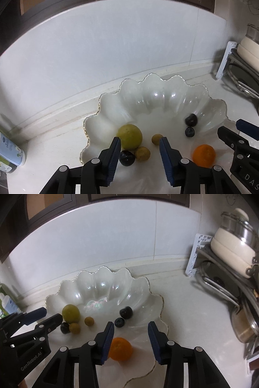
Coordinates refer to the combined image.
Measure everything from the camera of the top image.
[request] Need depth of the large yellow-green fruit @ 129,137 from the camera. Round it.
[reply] About 18 centimeters.
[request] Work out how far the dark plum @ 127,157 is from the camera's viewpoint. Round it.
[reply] Around 18 centimeters.
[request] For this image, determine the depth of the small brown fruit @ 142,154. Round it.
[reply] Estimated at 18 centimeters.
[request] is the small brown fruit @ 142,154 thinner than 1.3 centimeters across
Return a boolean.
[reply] false
